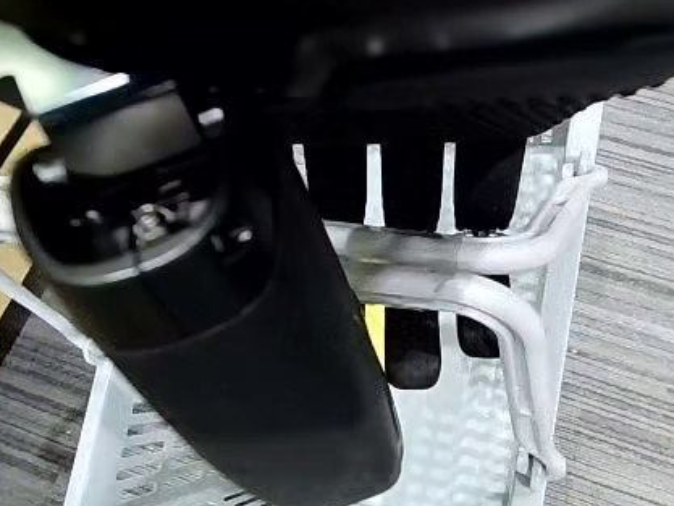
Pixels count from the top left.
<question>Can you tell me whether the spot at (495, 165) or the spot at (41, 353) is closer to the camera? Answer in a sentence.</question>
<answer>Between the spot at (495, 165) and the spot at (41, 353), the one closer to the camera is the spot at (495, 165).</answer>
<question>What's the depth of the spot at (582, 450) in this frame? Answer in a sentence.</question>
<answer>In this image, the depth of the spot at (582, 450) is roughly 53.0 cm.</answer>
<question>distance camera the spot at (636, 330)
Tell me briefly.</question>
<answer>The spot at (636, 330) sits 58.0 cm from the camera.</answer>
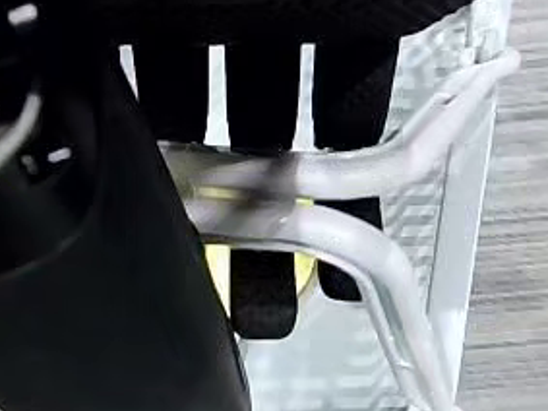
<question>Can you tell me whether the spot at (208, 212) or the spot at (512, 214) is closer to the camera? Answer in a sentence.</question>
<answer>Between the spot at (208, 212) and the spot at (512, 214), the one closer to the camera is the spot at (208, 212).</answer>
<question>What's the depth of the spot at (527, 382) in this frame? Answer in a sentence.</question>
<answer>In this image, the depth of the spot at (527, 382) is roughly 61.7 cm.</answer>
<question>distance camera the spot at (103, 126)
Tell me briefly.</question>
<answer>The spot at (103, 126) sits 6.3 cm from the camera.</answer>
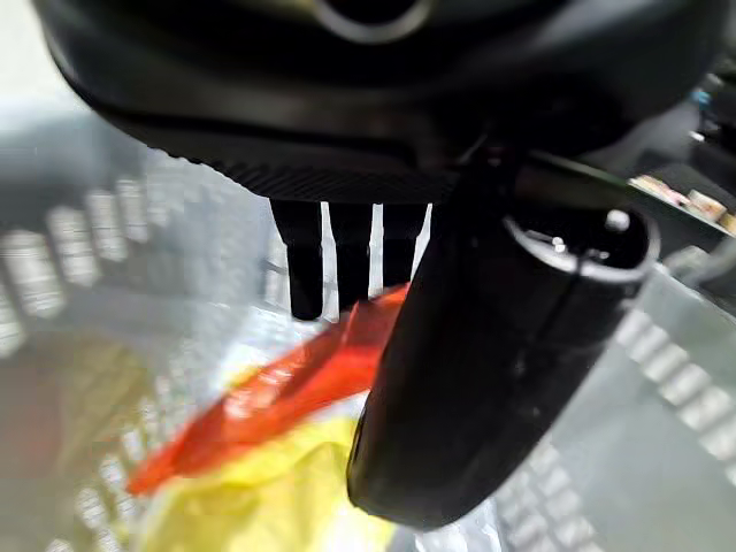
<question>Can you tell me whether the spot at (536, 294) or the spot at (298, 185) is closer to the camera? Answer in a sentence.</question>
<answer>Between the spot at (536, 294) and the spot at (298, 185), the one closer to the camera is the spot at (536, 294).</answer>
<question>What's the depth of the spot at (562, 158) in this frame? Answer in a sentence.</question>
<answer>In this image, the depth of the spot at (562, 158) is roughly 5.4 cm.</answer>
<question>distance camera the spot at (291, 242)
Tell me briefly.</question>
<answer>The spot at (291, 242) sits 13.7 cm from the camera.</answer>
